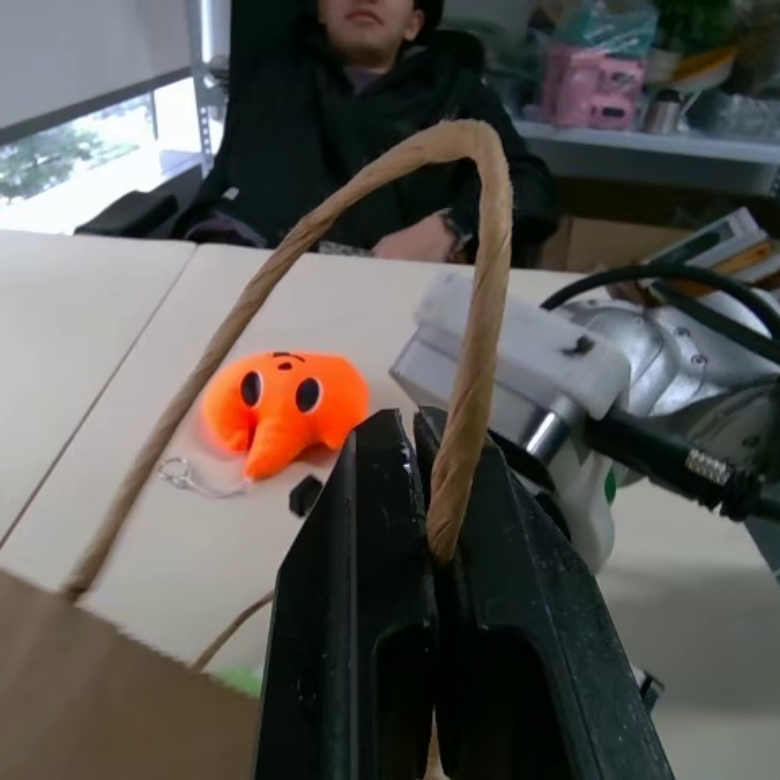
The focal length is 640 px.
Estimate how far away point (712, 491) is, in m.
0.18
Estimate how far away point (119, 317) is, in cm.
52.0
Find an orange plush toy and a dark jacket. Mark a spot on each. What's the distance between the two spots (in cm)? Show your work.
Orange plush toy: at (272, 405), depth ≈ 37.6 cm
Dark jacket: at (301, 134), depth ≈ 95.4 cm
Gap in the image plane ≈ 39.9 cm
Depth gap = 95.4 - 37.6 = 57.8 cm
Total distance = sqrt(gap in the image plane^2 + depth gap^2) = sqrt(39.9^2 + 57.8^2) = 70.2 cm
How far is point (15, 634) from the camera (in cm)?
11.5
